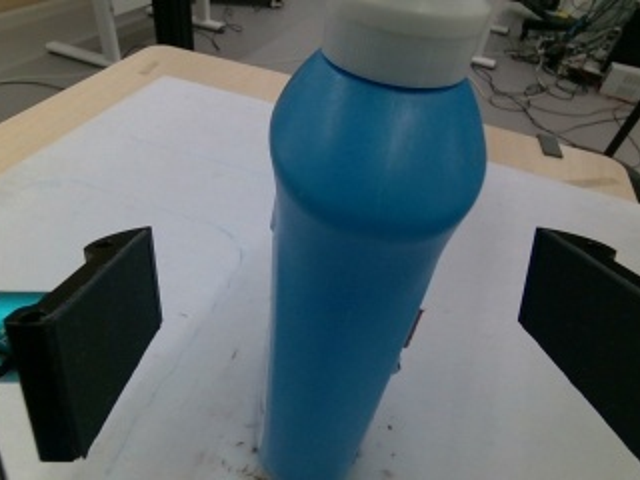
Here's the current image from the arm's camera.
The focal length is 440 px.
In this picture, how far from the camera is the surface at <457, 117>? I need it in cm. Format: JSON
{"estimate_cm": 9.1}
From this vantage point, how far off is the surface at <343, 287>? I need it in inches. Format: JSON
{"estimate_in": 3.9}
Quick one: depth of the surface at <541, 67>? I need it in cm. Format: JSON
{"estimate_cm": 267.2}
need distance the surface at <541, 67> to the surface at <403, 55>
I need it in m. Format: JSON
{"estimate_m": 3.079}
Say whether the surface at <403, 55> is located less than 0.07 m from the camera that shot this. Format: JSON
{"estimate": false}
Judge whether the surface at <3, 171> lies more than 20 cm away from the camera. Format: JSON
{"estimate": true}
